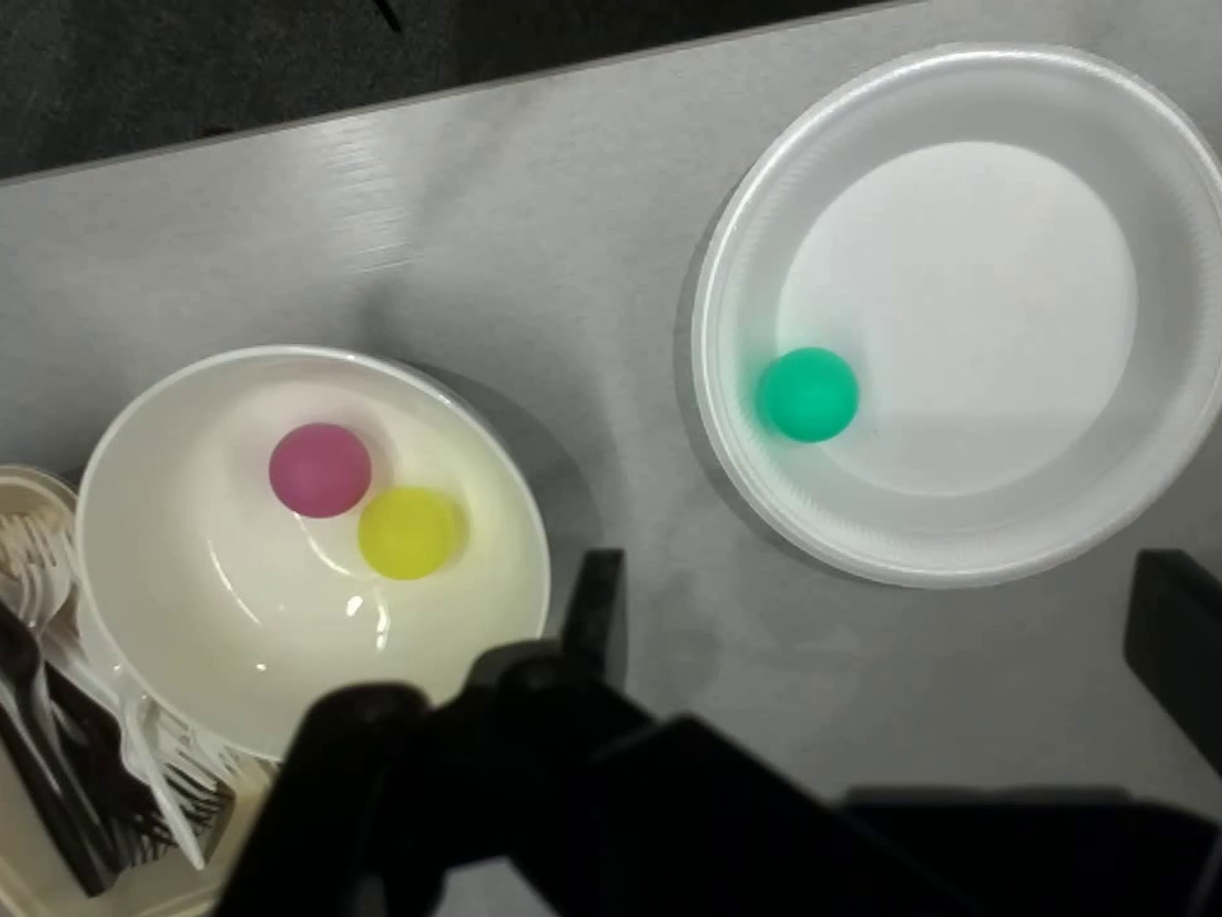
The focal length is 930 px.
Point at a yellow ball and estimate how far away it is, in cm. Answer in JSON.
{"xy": [409, 517], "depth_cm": 39.0}
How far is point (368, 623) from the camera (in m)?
0.426
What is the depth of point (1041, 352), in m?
0.406
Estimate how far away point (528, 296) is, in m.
0.400
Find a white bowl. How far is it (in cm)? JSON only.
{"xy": [979, 233], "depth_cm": 38.9}
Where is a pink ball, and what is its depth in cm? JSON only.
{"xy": [317, 460], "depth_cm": 37.3}
